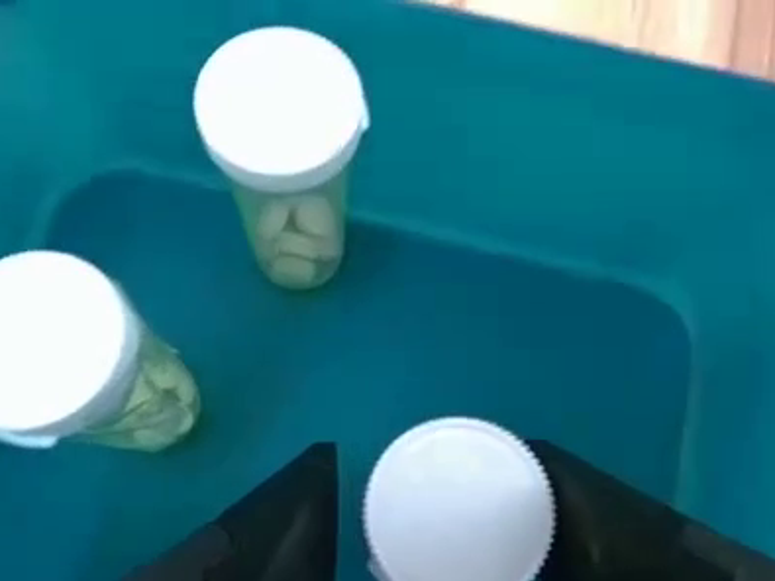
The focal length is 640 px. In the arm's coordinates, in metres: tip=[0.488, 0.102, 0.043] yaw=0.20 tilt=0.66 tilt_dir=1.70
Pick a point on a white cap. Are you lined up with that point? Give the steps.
White cap: at (458, 497)
Where the gripper would land if it went straight down: (436, 470)
Gap right in the picture ≈ 0.000 m
Gap up in the picture ≈ -0.007 m
Picture right, in the arm's axes = (cos(yaw), sin(yaw)) = (cos(0.20), sin(0.20)) = (0.980, 0.199)
Picture up, in the arm's axes = (-sin(yaw), cos(yaw)) = (-0.199, 0.980)
Move = gap right · picture right + gap up · picture up = 0.000 · (0.980, 0.199) + (-0.007) · (-0.199, 0.980) = (0.001, -0.007) m
Goal = tip + move = (0.488, 0.102) + (0.001, -0.007) = (0.489, 0.095) m
Distance to move = √(0.001² + (-0.007)²) = 0.007 m
Lined up (within 0.02 m)? 0.007 < 0.02, so yes
